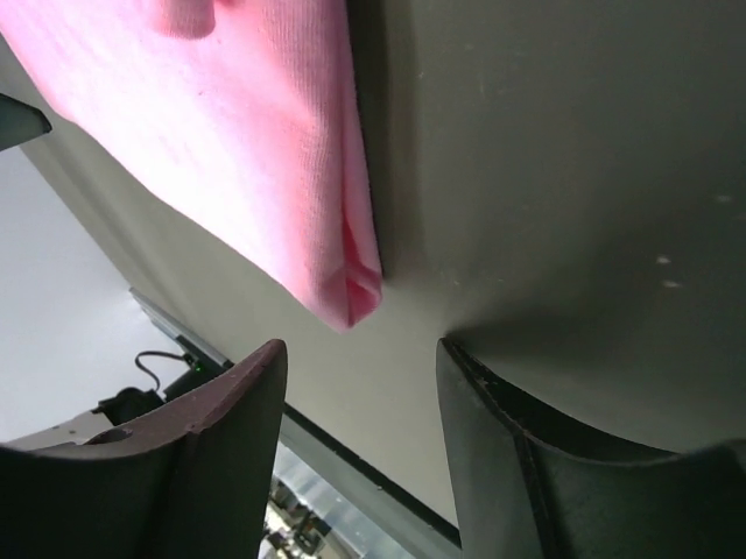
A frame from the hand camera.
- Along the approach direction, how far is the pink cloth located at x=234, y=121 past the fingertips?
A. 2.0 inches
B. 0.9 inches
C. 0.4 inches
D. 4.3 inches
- B
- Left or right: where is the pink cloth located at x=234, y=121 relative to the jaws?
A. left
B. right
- A
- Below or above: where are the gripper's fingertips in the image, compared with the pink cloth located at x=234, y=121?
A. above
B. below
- B
